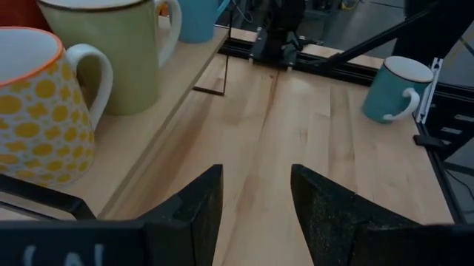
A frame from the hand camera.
Q: Is the yellow-dotted mug at column 37, row 111 at a distance of less than 7 cm from the tips of the gripper fingers?
A: No.
Q: To aim at the pale green mug at column 111, row 51, must I shift up or down in what my camera sees?
A: Up.
Q: What's the remaining forward stroke to the pale green mug at column 111, row 51? Roughly is fine.
A: 12 cm.
Q: In image terms, is the pale green mug at column 111, row 51 left of the end effector?
A: Yes.
